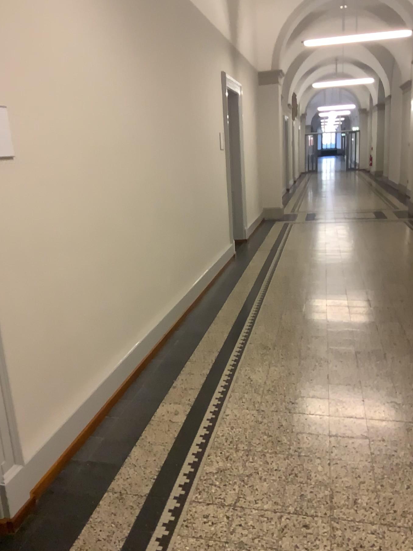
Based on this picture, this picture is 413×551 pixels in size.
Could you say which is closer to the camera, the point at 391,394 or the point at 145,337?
the point at 391,394

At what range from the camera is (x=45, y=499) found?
2228mm

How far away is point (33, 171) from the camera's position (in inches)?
88.6

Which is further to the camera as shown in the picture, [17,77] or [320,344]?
[320,344]

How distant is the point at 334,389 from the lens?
120 inches

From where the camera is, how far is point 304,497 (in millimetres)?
2143

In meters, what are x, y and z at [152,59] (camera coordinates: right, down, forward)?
(-0.44, -1.73, 3.83)

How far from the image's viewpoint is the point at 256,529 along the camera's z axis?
1.99 meters

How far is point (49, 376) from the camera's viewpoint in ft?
7.94

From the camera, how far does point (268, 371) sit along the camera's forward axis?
3.37 m

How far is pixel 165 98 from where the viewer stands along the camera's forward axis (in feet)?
13.7

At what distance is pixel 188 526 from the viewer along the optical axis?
2.01 m

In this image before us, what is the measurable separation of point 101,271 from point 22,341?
2.90 feet

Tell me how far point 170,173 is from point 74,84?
172cm

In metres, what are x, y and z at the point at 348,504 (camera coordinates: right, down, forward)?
(0.61, 0.98, 2.10)

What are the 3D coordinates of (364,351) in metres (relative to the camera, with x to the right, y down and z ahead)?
(1.17, 0.56, 3.61)

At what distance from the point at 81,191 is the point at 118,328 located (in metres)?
0.99

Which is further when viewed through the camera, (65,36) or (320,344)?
(320,344)

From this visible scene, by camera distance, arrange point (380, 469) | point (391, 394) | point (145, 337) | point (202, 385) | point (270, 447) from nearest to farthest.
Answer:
1. point (380, 469)
2. point (270, 447)
3. point (391, 394)
4. point (202, 385)
5. point (145, 337)

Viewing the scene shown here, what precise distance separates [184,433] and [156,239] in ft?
5.72

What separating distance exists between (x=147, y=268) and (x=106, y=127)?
1166 mm

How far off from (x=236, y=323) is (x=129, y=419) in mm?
1684

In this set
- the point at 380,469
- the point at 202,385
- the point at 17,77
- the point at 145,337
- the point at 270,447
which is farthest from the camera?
the point at 145,337
